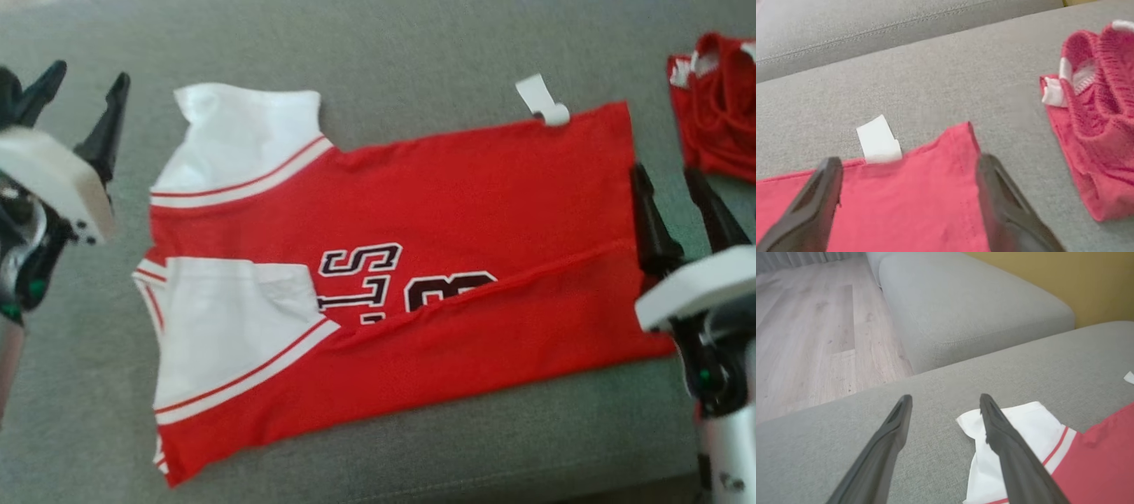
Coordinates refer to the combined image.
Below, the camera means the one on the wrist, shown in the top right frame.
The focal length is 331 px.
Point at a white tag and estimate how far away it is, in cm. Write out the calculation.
Position in the image: (878, 139)
Opposite edges: (861, 146), (892, 135)
Size in the image = sqrt((892 - 861)^2 + (146 - 135)^2) = 33 px
True size ≈ 2.6 cm
Distance = focal length * true size / size in the image = 331 * 2.6 / 33 = 26.1 cm
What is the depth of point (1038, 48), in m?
0.304
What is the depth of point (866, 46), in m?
0.512
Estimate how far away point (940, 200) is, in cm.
20.1
